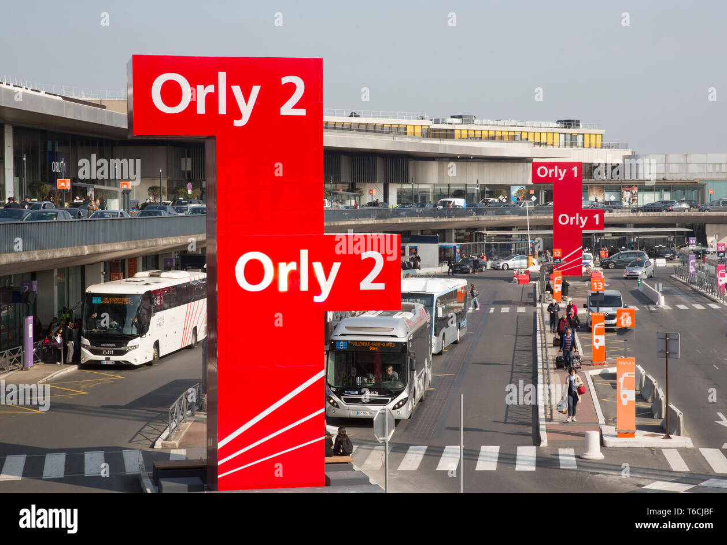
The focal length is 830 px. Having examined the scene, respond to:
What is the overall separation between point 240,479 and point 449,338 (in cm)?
2177

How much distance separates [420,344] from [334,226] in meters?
33.4

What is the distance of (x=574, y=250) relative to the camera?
4318 cm

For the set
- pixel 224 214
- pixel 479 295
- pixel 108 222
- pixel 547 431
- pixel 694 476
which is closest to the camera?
pixel 224 214

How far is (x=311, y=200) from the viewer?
14.5 meters

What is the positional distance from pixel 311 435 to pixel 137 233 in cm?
2086

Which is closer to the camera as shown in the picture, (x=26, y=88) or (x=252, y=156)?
(x=252, y=156)

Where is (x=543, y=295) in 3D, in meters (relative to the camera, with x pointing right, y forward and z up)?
(10.40, 47.94, -1.34)

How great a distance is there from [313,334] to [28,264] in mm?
15080

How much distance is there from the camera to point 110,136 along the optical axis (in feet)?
178

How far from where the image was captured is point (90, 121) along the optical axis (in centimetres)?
4426

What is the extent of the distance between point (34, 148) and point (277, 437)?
119 feet

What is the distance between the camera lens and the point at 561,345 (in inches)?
1285

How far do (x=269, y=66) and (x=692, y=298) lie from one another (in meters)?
45.8

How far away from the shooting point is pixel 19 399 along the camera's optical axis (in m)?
25.7

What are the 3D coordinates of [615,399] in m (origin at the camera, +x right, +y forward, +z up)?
(7.90, 25.96, -3.97)

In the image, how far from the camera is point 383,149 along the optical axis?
78619 millimetres

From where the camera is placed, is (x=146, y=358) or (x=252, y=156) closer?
(x=252, y=156)

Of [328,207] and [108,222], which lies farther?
[328,207]

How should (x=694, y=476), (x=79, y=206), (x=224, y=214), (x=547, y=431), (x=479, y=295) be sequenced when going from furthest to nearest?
1. (x=479, y=295)
2. (x=79, y=206)
3. (x=547, y=431)
4. (x=694, y=476)
5. (x=224, y=214)

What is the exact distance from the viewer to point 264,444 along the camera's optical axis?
14302 millimetres

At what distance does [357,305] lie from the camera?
550 inches

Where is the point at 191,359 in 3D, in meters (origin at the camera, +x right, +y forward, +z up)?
(-6.86, 33.18, -3.49)
